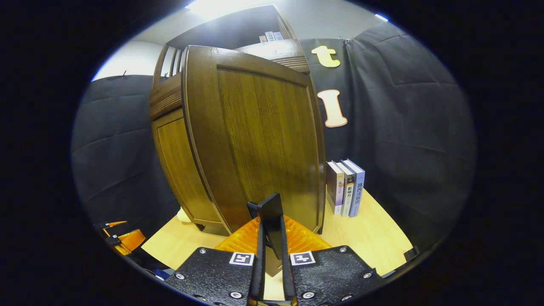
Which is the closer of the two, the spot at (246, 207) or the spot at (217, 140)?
The spot at (217, 140) is in front.
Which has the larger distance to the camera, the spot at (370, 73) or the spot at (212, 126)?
The spot at (370, 73) is the farther one.
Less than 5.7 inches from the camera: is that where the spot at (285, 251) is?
yes
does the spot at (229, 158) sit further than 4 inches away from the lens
yes
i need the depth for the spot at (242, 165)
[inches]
It's 5.2 inches away.
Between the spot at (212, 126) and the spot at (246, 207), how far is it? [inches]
Somewhere around 3.9 inches.
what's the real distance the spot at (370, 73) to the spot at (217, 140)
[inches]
About 39.1 inches, straight-line.
